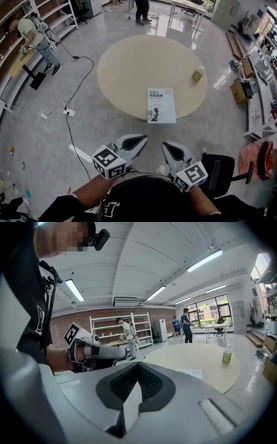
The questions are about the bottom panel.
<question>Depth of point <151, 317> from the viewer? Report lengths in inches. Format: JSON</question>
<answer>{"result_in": 176.5}</answer>
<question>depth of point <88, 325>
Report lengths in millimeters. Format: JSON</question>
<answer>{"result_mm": 2937}</answer>
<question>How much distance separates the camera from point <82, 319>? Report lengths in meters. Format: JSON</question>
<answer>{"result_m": 2.805}</answer>
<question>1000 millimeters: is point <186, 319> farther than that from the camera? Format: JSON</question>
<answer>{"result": true}</answer>
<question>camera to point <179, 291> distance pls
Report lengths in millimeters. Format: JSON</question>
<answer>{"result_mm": 3018}</answer>
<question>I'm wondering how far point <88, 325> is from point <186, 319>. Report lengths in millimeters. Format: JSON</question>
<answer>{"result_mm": 4592}</answer>
